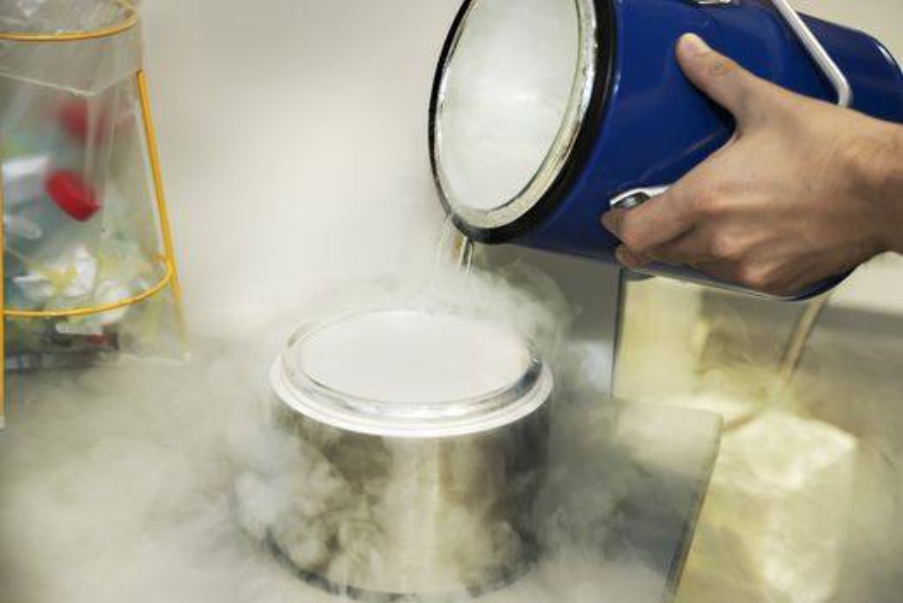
Operator: How much distance separates the camera from the red object in bag at pixel (73, 195), in inches? Use a full sentence.
Robot: The red object in bag at pixel (73, 195) sits 45 in from the camera.
Operator: What's the camera's distance to the point at (798, 266), in inches? Use a full sentence.
Robot: The photo places the point at (798, 266) at a depth of 33 in.
Operator: Which is further into the scene, the point at (498, 174) or the point at (857, 335)? Use a full sentence.
Robot: Seen from the camera, of the point at (498, 174) and the point at (857, 335) the further one is the point at (857, 335).
Operator: From the point at (230, 288), how far is the red object in bag at pixel (73, 195), in inches? Use a full sentence.
Robot: Going straight from the point at (230, 288) to the red object in bag at pixel (73, 195) covers 7 in.
Operator: Measure the point at (857, 335) to the point at (798, 266), straight line. Report lengths in inches. Use a full sentence.
Robot: The point at (857, 335) and the point at (798, 266) are 13 in apart.
Operator: Estimate the camera's range to the point at (230, 288). Report lengths in inches. Use a full sentence.
Robot: From the lens, the point at (230, 288) is about 51 in away.
